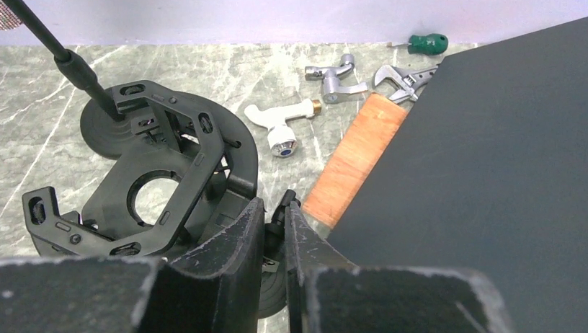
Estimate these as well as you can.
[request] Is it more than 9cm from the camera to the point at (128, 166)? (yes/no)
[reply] Yes.
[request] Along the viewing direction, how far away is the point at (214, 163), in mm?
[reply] Around 138mm.
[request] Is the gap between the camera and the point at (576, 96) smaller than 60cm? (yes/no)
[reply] Yes.
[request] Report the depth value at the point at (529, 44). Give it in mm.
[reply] Around 385mm.
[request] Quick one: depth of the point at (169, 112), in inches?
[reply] Around 6.0in.
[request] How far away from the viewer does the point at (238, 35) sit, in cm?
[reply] Around 48.5cm.
